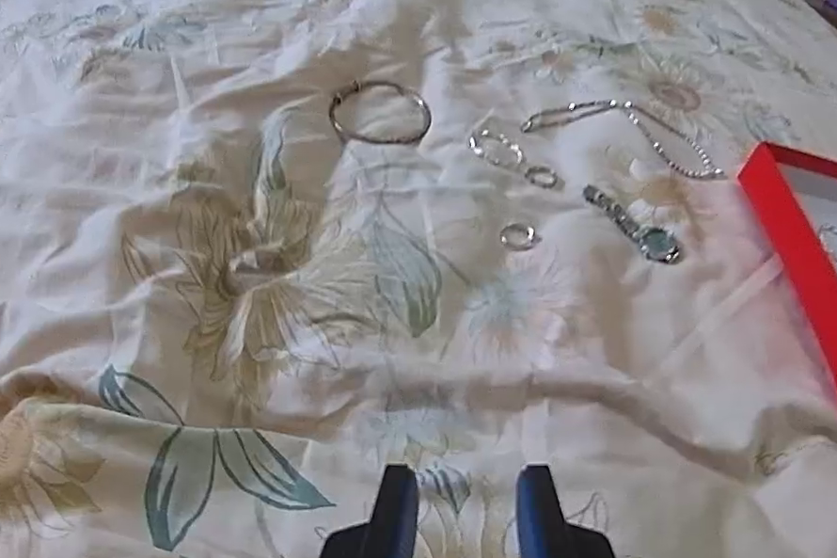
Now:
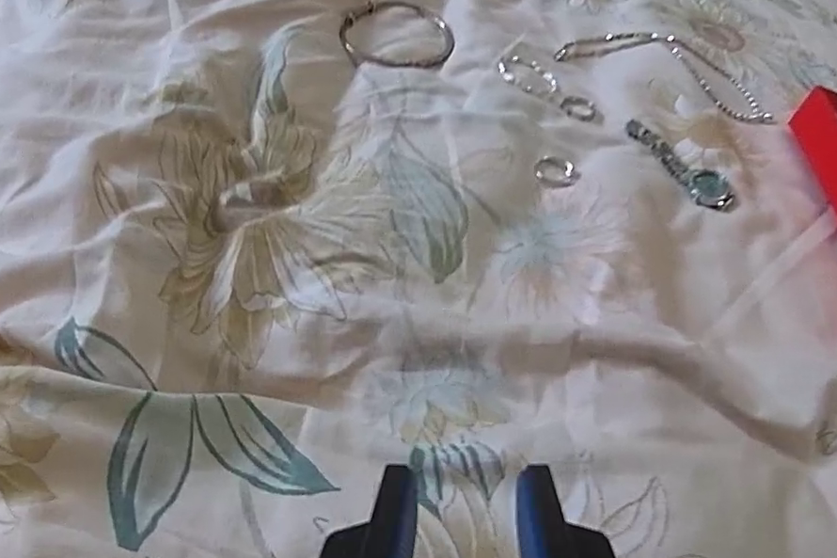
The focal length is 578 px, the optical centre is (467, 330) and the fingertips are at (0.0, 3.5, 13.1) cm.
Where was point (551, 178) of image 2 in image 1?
[514, 242]
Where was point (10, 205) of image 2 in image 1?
[46, 267]
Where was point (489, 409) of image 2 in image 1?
[458, 440]
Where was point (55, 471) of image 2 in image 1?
[101, 490]
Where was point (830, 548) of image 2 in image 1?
[768, 555]
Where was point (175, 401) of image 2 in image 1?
[200, 434]
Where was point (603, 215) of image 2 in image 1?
[558, 274]
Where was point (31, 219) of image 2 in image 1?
[66, 280]
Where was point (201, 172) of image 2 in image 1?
[213, 242]
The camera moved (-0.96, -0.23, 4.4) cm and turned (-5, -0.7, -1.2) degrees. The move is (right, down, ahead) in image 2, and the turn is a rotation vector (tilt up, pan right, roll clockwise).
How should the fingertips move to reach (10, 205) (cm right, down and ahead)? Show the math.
Same point in image 1: (46, 267)
Lens distortion: too large to triangulate
Depth by eye ≈ 19.6 cm
Right of the camera ≈ -20.6 cm
Down from the camera ≈ -5.6 cm
Offset = (right, down, depth) - fingertips = (-20.6, -5.6, 19.6) - (0.0, 3.5, 13.1) = (-20.6, -9.1, 6.5) cm
Between the fingers? no
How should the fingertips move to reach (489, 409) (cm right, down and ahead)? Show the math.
Same point in image 1: (458, 440)
Lens distortion: small
With the camera's turn undone = (458, 440) rotated by (5, 0.7, 1.2) degrees = (463, 388)
Parallax in x = 463 - 489 = -26 px
Pixels from centre = 463 - 467 = -4 px
Depth = (focal length * move right - pixels from centre * move ahead) / parallax = (578 * (-0.96) - (-4) * 4.4) / (-26) = (-554.88 - (-17.6)) / (-26) = -537.28 / (-26) = 20.7 cm
Right of the camera = (x - centre x) * depth / focal length = (489 - 467) * 20.7 / 578 = 0.8 cm
Down from the camera = (y - centre y) * depth / focal length = (409 - 330) * 20.7 / 578 = 2.8 cm
Offset = (right, down, depth) - fingertips = (0.8, 2.8, 20.7) - (0.0, 3.5, 13.1) = (0.8, -0.7, 7.6) cm
Between the fingers? no
